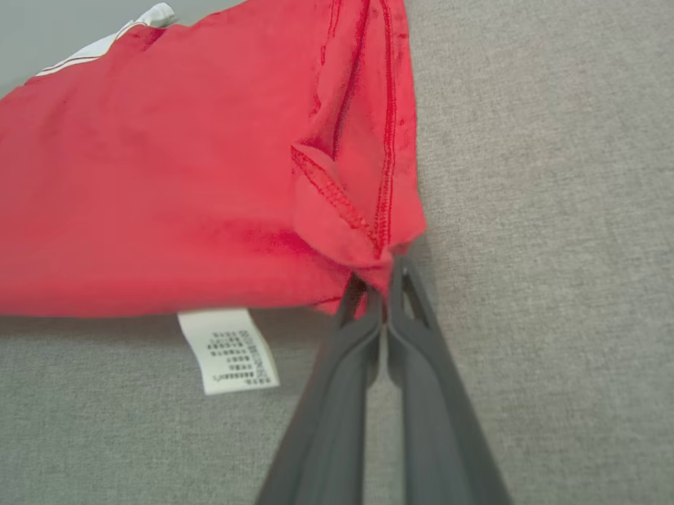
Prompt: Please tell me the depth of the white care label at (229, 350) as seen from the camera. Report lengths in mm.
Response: 148mm.

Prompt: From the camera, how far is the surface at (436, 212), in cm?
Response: 17.4cm.

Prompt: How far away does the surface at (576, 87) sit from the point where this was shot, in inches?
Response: 7.1in.

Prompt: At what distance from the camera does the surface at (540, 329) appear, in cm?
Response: 13.9cm.

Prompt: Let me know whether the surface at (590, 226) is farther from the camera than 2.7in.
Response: Yes.

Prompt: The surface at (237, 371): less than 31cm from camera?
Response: Yes.

